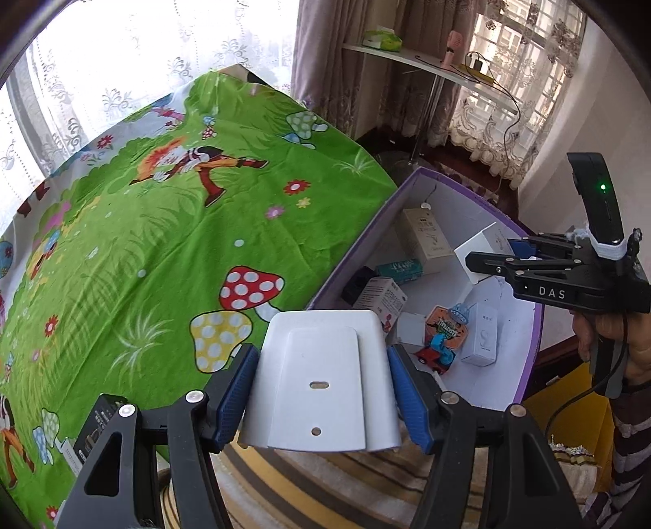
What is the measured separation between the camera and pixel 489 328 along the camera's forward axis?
29.6 centimetres

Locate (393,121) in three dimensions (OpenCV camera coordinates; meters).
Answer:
(0.474, -1.049, 1.360)

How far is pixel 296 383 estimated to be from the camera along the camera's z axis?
9.3 centimetres

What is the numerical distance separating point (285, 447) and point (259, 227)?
0.233m

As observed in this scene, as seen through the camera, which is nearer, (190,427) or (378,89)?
(190,427)

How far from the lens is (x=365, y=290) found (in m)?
0.315

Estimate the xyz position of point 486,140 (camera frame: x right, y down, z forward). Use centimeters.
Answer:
(102.8, -87.7, 112.6)

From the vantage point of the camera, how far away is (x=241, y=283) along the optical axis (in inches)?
9.20

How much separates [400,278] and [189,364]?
278 mm

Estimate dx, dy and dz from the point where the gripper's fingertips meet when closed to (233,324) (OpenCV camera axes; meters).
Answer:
(-0.079, 0.003, 0.083)

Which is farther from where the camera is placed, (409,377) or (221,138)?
(221,138)

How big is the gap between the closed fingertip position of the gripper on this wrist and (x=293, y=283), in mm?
113

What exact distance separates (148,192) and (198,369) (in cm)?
28.4

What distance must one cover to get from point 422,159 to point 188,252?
5.019 feet

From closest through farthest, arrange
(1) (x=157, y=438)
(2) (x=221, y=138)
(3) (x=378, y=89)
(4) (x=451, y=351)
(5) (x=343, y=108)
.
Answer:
(1) (x=157, y=438) → (4) (x=451, y=351) → (2) (x=221, y=138) → (5) (x=343, y=108) → (3) (x=378, y=89)

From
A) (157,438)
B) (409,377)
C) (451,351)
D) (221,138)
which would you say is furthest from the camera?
(221,138)

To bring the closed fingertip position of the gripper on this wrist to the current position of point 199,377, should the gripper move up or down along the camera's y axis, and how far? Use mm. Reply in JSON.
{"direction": "down", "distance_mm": 48}

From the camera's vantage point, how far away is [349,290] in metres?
0.321

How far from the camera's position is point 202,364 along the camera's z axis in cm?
19.4

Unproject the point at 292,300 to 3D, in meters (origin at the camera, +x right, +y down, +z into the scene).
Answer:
(-0.026, 0.018, 0.226)

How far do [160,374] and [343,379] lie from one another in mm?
186

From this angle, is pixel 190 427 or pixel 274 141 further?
pixel 274 141

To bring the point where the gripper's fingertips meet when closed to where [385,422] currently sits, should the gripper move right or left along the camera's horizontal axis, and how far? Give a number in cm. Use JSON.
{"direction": "right", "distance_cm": 2.4}

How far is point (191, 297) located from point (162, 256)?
0.071 meters

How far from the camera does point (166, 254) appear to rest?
24.5 cm

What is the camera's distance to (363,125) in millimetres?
1275

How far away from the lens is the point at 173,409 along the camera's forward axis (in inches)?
2.51
